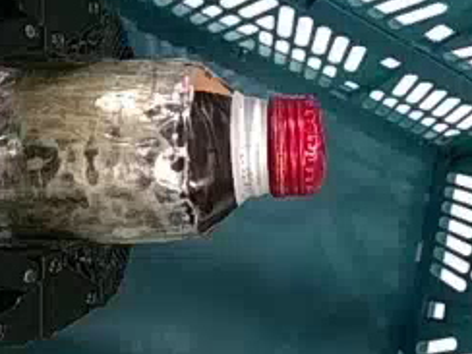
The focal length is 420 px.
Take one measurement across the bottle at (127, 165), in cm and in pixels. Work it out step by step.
True span ≈ 6.5 cm
Endpoints: (127, 60), (127, 242)
Span in the image = 242 − 60 = 182 px
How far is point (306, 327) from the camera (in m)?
0.322
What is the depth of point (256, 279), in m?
0.314
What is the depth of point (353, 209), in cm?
35.3
